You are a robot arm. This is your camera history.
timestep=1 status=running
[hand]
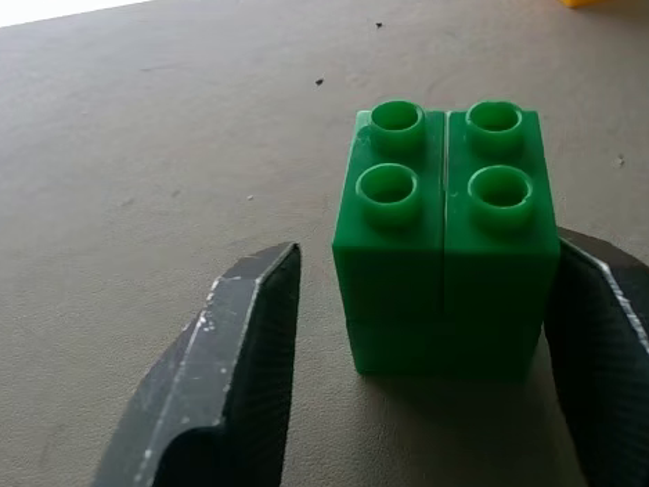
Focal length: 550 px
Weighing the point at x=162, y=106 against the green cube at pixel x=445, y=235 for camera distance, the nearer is the green cube at pixel x=445, y=235.
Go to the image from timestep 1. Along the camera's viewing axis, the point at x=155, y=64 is 7.6 inches out.
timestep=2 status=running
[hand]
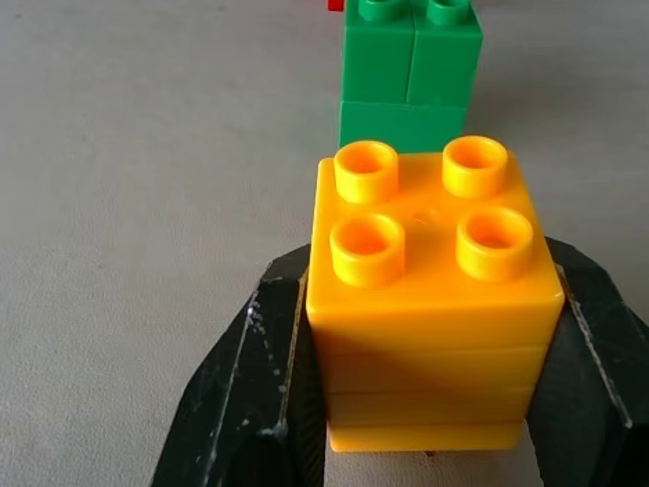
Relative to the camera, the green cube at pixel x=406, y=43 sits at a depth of 4.8 inches.
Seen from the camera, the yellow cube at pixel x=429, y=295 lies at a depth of 2.6 inches.
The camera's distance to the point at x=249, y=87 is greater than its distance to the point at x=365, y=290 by 3.7 inches.
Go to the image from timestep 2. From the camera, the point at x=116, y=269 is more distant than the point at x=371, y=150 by 1.3 inches.
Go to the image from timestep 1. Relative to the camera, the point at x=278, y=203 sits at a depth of 5.4 inches.
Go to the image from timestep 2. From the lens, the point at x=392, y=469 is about 3.1 inches away.
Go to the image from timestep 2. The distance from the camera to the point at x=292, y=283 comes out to 3.0 inches.
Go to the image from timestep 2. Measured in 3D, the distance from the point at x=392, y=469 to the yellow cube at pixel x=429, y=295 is 1.1 inches.
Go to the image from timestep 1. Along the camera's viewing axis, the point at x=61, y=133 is 6.7 inches out.
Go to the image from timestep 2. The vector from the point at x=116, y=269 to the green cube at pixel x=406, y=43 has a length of 3.1 inches.
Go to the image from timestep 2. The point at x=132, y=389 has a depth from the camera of 3.8 inches.
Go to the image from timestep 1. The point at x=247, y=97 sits 6.7 inches from the camera.
